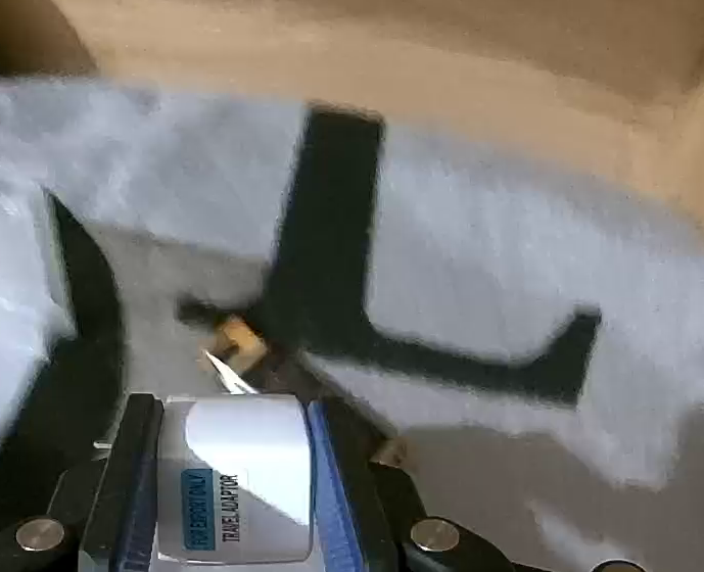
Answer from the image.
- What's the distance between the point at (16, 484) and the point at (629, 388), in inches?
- 9 in
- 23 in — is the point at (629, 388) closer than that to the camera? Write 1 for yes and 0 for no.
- 1
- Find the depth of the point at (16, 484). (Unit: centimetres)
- 17 cm
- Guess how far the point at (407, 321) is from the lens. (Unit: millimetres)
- 249 mm
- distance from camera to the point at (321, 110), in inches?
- 13 in
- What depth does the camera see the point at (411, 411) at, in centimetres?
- 22 cm
